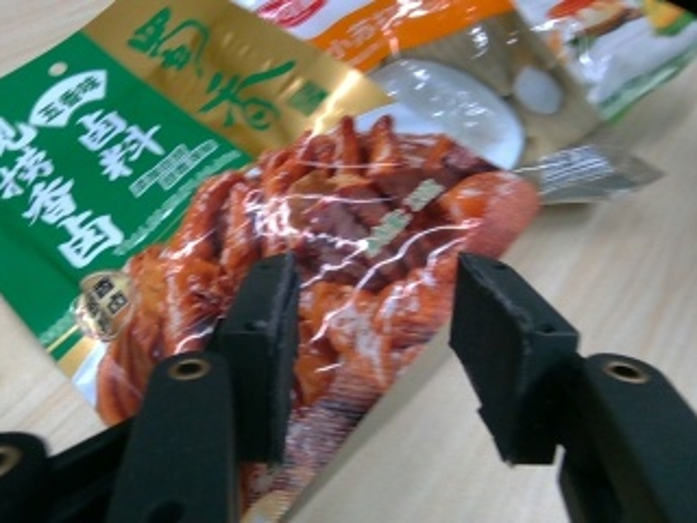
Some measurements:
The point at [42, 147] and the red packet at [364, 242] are 0.150 meters apart.
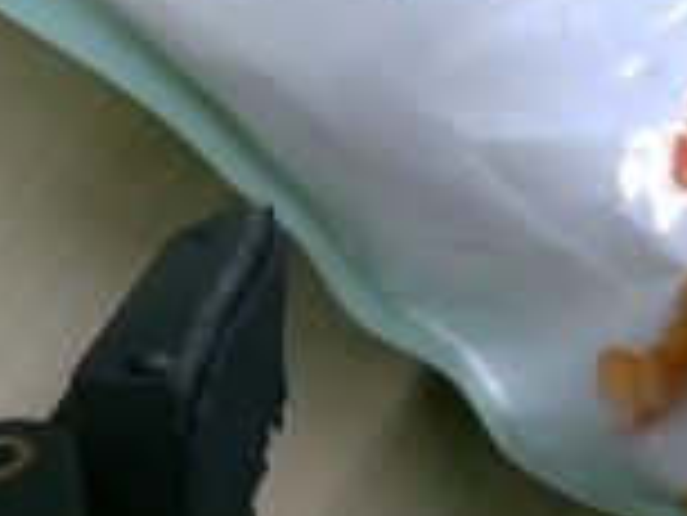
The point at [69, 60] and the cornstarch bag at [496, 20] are 0.097 meters apart.
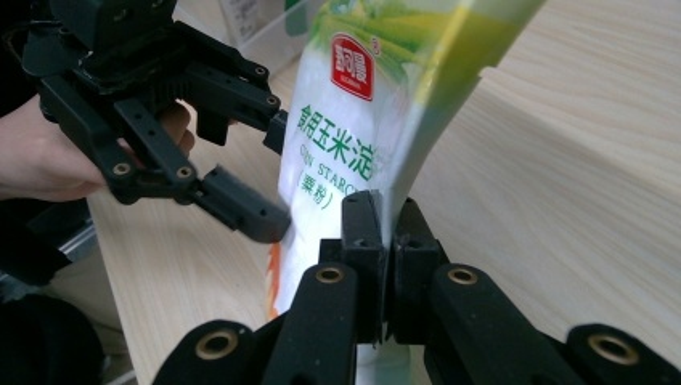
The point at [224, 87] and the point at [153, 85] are 0.033 meters apart.
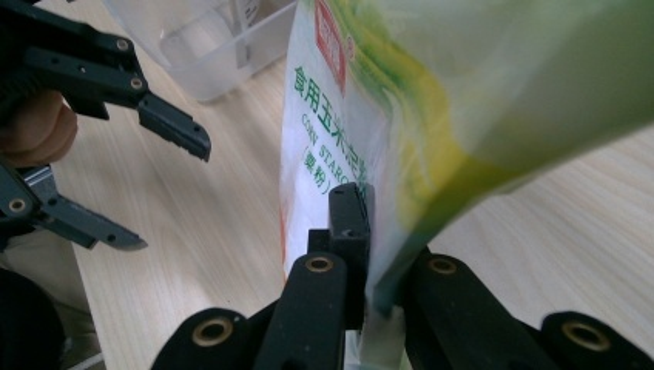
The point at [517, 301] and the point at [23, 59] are 0.285 meters apart.
